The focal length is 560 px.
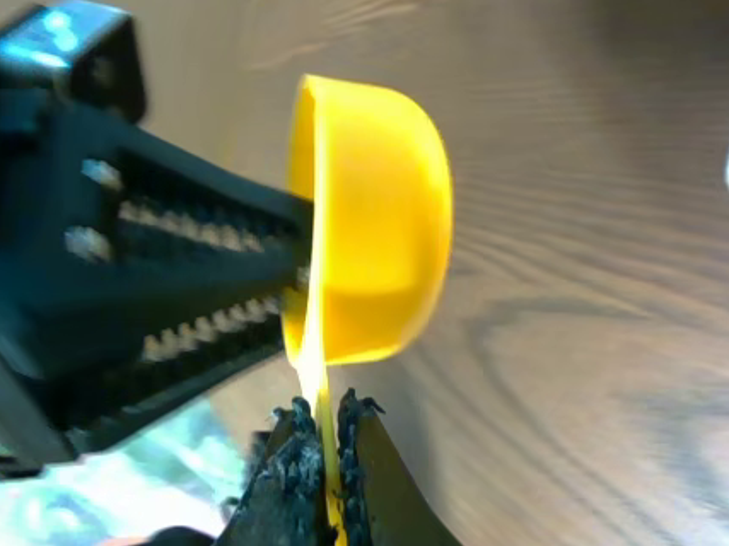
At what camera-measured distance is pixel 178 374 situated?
134mm

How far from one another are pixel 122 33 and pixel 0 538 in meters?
0.911

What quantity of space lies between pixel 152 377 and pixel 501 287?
0.220 m

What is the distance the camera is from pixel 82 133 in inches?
4.67

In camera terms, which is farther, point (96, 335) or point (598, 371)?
point (598, 371)

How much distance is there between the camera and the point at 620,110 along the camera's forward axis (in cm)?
26.2

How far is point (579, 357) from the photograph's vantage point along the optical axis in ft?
0.868

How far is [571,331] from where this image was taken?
27.0 centimetres

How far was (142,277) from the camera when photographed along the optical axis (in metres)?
0.106

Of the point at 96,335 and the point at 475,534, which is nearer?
the point at 96,335

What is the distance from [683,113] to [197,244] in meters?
0.212

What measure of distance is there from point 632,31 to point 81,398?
273 mm

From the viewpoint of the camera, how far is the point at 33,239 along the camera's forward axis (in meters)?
0.100

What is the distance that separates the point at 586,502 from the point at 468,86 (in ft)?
0.802

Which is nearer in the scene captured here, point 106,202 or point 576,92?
point 106,202

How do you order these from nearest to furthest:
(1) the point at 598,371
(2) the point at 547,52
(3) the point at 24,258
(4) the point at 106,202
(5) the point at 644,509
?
(3) the point at 24,258 → (4) the point at 106,202 → (5) the point at 644,509 → (1) the point at 598,371 → (2) the point at 547,52

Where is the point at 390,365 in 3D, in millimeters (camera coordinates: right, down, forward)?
(17, 64, 389)

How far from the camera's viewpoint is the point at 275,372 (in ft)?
1.804

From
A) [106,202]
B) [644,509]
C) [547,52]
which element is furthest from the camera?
[547,52]

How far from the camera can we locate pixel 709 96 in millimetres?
230

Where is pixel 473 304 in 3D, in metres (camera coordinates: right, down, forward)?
(0.062, 0.018, 0.328)

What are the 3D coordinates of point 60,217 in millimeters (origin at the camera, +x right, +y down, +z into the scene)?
(-62, -11, 106)

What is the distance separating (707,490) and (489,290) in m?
0.137
